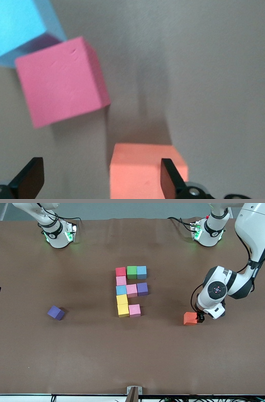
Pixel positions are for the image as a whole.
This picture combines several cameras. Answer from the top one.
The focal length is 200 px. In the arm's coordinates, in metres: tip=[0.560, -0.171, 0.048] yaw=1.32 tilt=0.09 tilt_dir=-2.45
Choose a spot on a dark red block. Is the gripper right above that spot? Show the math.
Dark red block: pixel (61, 81)
Going straight down, the gripper lands at: (109, 148)
Gap right in the picture ≈ -0.030 m
Gap up in the picture ≈ 0.074 m
Picture right, in the arm's axes = (cos(yaw), sin(yaw)) = (cos(1.32), sin(1.32)) = (0.248, 0.969)
Picture up, in the arm's axes = (-sin(yaw), cos(yaw)) = (-0.969, 0.248)
Move = gap right × picture right + gap up × picture up = -0.030 × (0.248, 0.969) + 0.074 × (-0.969, 0.248) = (-0.079, -0.011) m
Goal = tip + move = (0.560, -0.171) + (-0.079, -0.011) = (0.481, -0.182) m
Length of the move = √((-0.079)² + (-0.011)²) = 0.080 m
Lined up (within 0.02 m)? 0.080 ≥ 0.02, so no
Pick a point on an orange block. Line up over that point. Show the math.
Orange block: pixel (141, 179)
Going straight down, the gripper lands at: (109, 148)
Gap right in the picture ≈ 0.033 m
Gap up in the picture ≈ -0.006 m
Picture right, in the arm's axes = (cos(yaw), sin(yaw)) = (cos(1.32), sin(1.32)) = (0.248, 0.969)
Picture up, in the arm's axes = (-sin(yaw), cos(yaw)) = (-0.969, 0.248)
Move = gap right × picture right + gap up × picture up = 0.033 × (0.248, 0.969) + (-0.006) × (-0.969, 0.248) = (0.014, 0.030) m
Goal = tip + move = (0.560, -0.171) + (0.014, 0.030) = (0.574, -0.141) m
Length of the move = √(0.014² + 0.030²) = 0.033 m
Lined up before moving (within 0.02 m)? 0.033 ≥ 0.02, so no
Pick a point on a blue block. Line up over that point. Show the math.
Blue block: pixel (7, 15)
Going straight down, the gripper lands at: (109, 148)
Gap right in the picture ≈ -0.074 m
Gap up in the picture ≈ 0.129 m
Picture right, in the arm's axes = (cos(yaw), sin(yaw)) = (cos(1.32), sin(1.32)) = (0.248, 0.969)
Picture up, in the arm's axes = (-sin(yaw), cos(yaw)) = (-0.969, 0.248)
Move = gap right × picture right + gap up × picture up = -0.074 × (0.248, 0.969) + 0.129 × (-0.969, 0.248) = (-0.143, -0.040) m
Goal = tip + move = (0.560, -0.171) + (-0.143, -0.040) = (0.417, -0.211) m
Length of the move = √((-0.143)² + (-0.040)²) = 0.148 m
Lined up before moving (within 0.02 m)? 0.148 ≥ 0.02, so no
